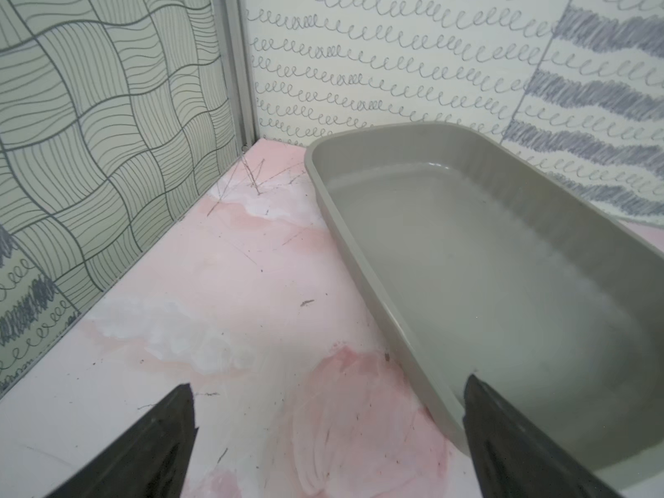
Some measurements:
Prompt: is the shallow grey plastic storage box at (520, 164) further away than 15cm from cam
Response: yes

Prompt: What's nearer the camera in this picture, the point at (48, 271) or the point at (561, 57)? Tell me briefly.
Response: the point at (48, 271)

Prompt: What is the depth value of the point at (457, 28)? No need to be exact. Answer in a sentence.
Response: It's about 32cm away.

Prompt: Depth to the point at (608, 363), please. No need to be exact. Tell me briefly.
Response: 24cm, roughly.

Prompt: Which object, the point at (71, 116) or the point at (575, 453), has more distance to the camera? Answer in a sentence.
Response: The point at (71, 116) is the farther one.

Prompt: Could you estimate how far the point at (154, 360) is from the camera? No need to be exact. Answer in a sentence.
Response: The camera is 22cm from the point at (154, 360).

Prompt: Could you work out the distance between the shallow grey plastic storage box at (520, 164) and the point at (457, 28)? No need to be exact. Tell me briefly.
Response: About 17cm, straight-line.

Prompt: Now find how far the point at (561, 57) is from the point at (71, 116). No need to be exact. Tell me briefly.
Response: ~50cm

